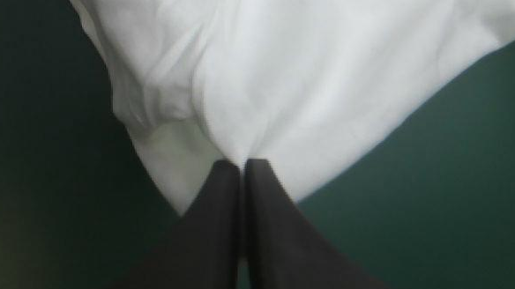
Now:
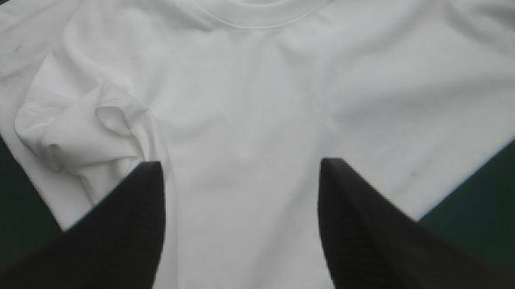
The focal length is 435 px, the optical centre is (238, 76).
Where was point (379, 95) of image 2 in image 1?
out of view
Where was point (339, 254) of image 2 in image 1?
on the gripper
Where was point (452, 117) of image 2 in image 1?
out of view
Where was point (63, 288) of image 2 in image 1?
on the gripper
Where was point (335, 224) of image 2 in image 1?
on the gripper
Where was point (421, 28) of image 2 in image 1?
out of view
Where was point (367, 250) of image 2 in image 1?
on the gripper
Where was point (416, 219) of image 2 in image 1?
on the gripper
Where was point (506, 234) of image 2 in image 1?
out of view
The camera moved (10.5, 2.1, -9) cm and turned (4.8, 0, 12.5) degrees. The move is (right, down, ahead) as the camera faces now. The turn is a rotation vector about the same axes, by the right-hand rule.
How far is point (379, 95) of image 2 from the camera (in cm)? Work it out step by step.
In image 1: out of view, so can't triangulate
Depth ≈ 38.1 cm
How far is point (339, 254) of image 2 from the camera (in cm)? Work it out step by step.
In image 1: it moves with the camera, so can't triangulate
Depth ≈ 10.1 cm
